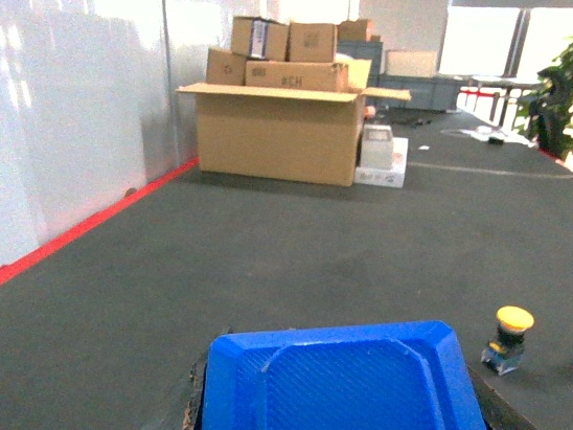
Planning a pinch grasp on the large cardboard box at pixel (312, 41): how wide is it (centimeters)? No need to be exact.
It's about 12 centimeters across.

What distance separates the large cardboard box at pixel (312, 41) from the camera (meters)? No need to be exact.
The depth is 1.13 meters.

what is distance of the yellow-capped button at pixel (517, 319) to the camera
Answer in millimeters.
It's 488 millimeters away.

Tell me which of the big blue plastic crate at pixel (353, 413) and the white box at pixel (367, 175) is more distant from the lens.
The more distant is the white box.

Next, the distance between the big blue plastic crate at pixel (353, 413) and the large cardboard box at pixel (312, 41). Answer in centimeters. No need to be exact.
About 123 centimeters.

